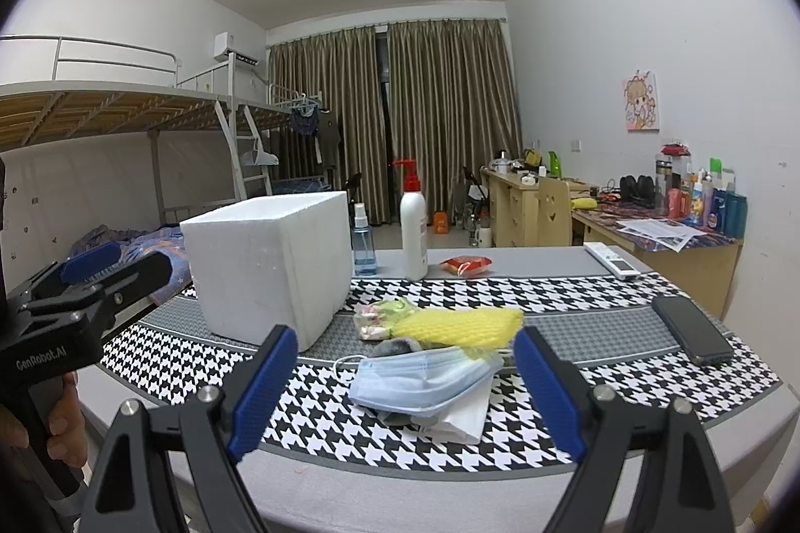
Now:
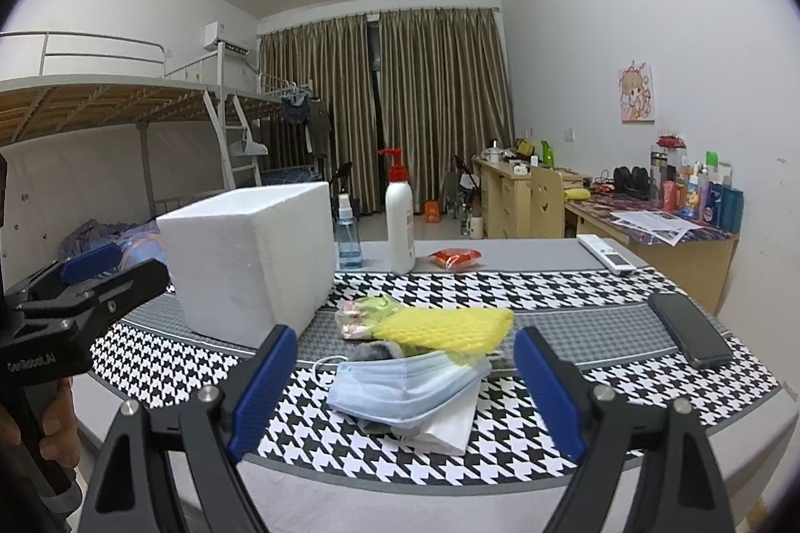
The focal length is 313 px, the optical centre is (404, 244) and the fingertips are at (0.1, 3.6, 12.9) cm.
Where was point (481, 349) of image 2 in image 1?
[494, 344]
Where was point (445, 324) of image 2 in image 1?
[460, 322]
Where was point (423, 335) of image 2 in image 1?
[440, 332]
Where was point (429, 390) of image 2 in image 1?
[447, 381]
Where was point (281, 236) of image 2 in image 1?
[303, 243]
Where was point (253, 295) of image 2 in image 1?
[278, 299]
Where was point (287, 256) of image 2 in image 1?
[309, 261]
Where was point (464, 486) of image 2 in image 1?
[479, 472]
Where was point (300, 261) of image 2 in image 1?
[320, 267]
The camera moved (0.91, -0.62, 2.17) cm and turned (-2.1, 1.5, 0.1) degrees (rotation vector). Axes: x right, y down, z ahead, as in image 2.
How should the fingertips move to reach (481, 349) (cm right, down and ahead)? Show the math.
Same point in image 1: (494, 344)
Lens distortion: small
With the camera's turn undone = (494, 344) rotated by (2.1, -1.5, -0.1) degrees = (484, 331)
Shift in y = 331 − 349 = -18 px
Pixels from centre = 331 − 244 = 87 px
Depth = (focal length × move down − pixels from centre × move ahead) / shift = (313 × (-0.62) − 87 × 2.17) / (-18) = (-194.06 − 188.79) / (-18) = -382.85 / (-18) = 21.3 cm
Right of the camera ≈ 5.6 cm
Down from the camera ≈ 7.6 cm
From the fingertips = (right, down, depth) − fingertips = (5.6, 7.6, 21.3) − (0.1, 3.6, 12.9) = (5.5, 4.0, 8.4) cm
Would the fingertips close on that exact spot? no
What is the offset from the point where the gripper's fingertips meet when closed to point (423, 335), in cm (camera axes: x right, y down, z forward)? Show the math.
Same point in image 1: (440, 332)
Lens distortion: too large to triangulate
Depth by eye ≈ 25.0 cm
Right of the camera ≈ 1.6 cm
Down from the camera ≈ 7.5 cm
From the fingertips = (right, down, depth) − fingertips = (1.6, 7.5, 25.0) − (0.1, 3.6, 12.9) = (1.5, 3.9, 12.1) cm
Would the fingertips close on that exact spot? no
